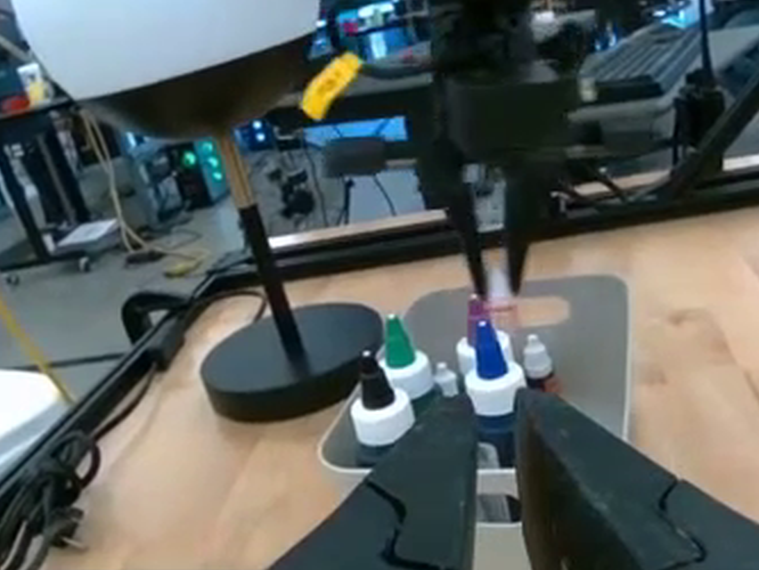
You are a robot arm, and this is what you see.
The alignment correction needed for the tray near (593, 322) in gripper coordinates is 0.100 metres to the right and 0.129 metres down.
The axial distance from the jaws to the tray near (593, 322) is 0.336 metres.
